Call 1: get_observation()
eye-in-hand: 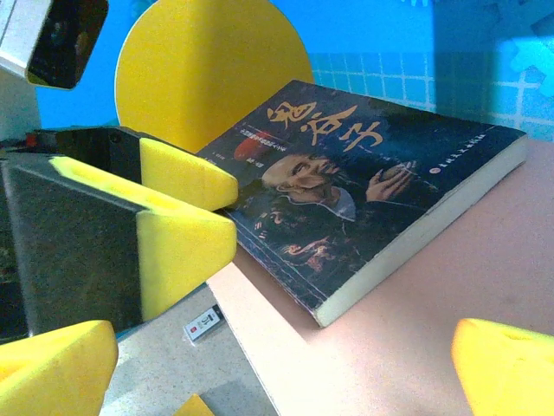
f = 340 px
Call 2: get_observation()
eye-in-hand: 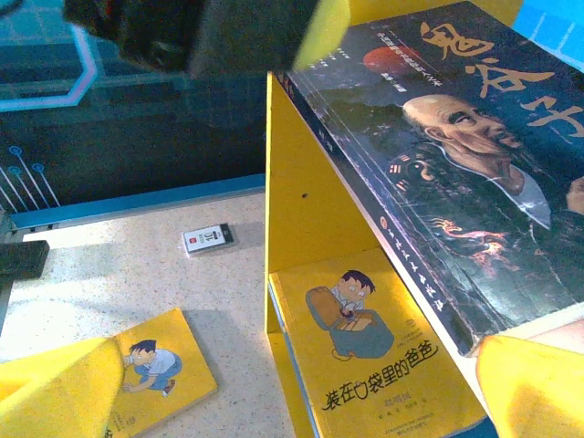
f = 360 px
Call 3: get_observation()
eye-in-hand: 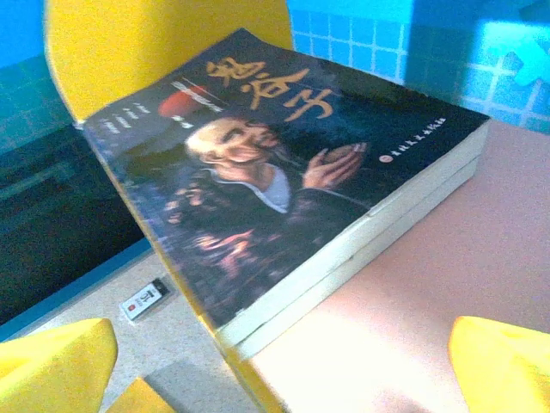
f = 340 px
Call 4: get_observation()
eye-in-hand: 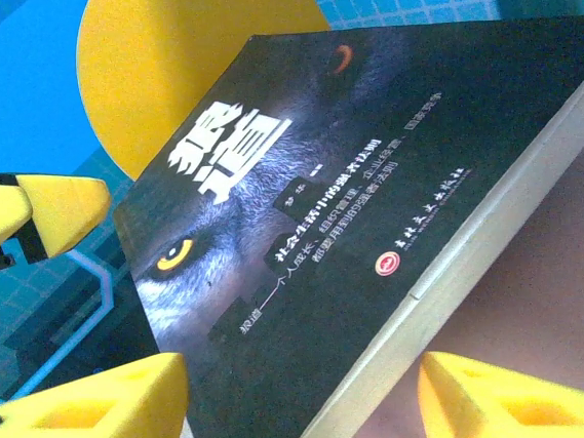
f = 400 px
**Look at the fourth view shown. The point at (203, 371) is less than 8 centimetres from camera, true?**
no

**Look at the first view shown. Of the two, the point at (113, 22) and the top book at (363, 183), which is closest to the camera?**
the top book at (363, 183)

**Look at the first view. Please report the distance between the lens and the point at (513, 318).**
11.7 centimetres

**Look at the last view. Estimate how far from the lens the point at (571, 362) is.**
29.5 centimetres

